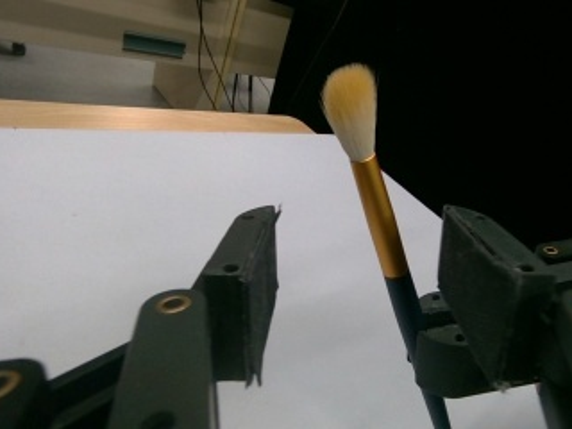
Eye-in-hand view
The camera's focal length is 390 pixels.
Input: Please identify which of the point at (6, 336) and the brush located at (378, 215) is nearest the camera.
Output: brush located at (378, 215)
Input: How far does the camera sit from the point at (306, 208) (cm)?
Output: 38.9
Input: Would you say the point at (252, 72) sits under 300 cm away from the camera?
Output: Yep
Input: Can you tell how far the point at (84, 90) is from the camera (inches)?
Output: 67.2
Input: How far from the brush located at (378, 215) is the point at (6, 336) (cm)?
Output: 20.4
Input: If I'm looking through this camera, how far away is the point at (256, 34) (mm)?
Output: 1568
